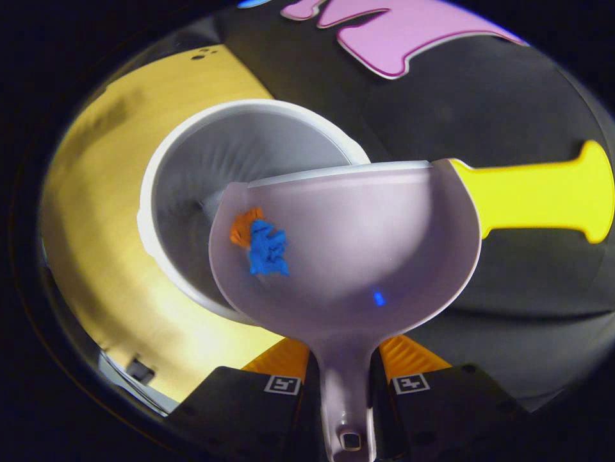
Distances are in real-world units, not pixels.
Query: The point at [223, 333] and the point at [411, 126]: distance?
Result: 539 millimeters
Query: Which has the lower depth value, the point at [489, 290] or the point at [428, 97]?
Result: The point at [428, 97]
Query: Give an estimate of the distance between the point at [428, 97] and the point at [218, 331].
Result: 575 millimeters
